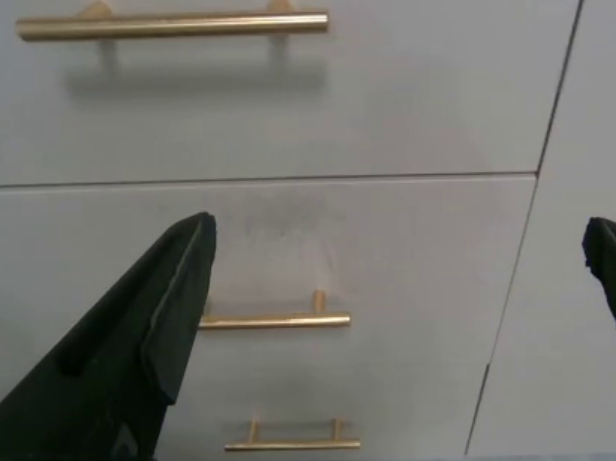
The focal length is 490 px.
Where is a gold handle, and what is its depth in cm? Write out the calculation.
Pixel: (95, 24)
Endpoints: (17, 22), (327, 13)
Apparent size = √((327 - 17)² + (22 - 13)²) = 310 px
Actual size ≈ 14.0 cm
Depth = focal length × actual size / apparent size = 490 × 14.0 / 310 = 22.1 cm
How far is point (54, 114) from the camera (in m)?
0.272
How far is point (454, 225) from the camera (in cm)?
34.8
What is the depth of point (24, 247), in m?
0.345
